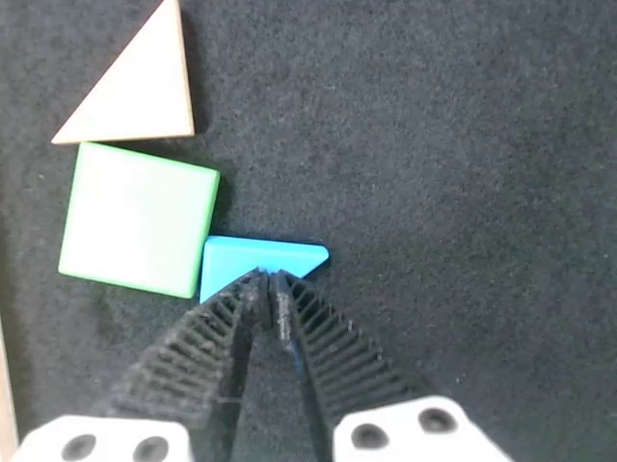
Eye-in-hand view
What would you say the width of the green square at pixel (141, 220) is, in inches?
Approx. 1.5 inches

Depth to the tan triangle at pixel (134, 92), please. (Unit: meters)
Approx. 0.117 meters

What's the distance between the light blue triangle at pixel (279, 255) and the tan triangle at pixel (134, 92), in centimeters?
Approx. 5.9 centimeters

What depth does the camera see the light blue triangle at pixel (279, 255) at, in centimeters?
Approx. 12.5 centimeters

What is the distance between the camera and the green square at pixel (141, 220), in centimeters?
Approx. 11.8 centimeters

